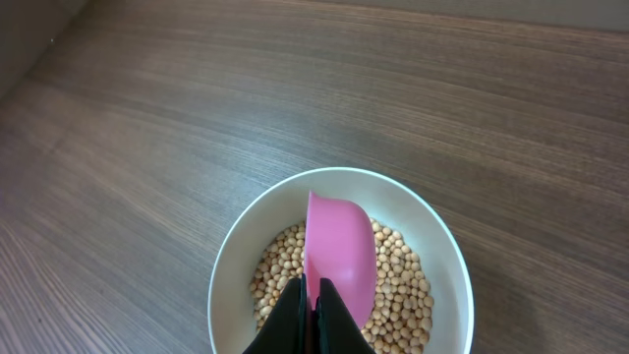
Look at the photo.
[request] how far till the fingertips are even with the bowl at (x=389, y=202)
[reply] It's 12.9 cm.
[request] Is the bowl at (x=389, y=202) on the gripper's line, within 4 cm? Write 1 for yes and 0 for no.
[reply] 0
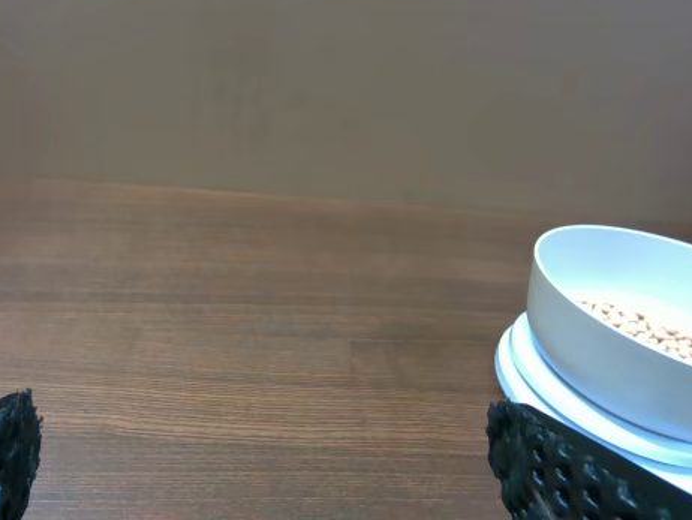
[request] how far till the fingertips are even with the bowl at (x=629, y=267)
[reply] It's 25.2 cm.
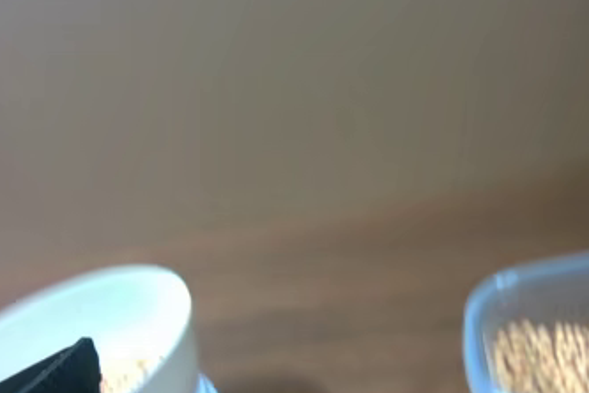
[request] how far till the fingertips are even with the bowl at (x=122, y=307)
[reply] It's 24.8 cm.
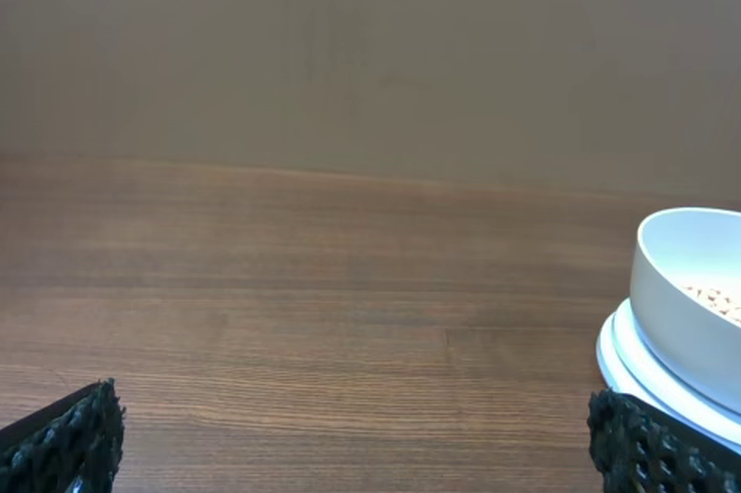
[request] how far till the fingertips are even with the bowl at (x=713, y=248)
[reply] It's 25.6 cm.
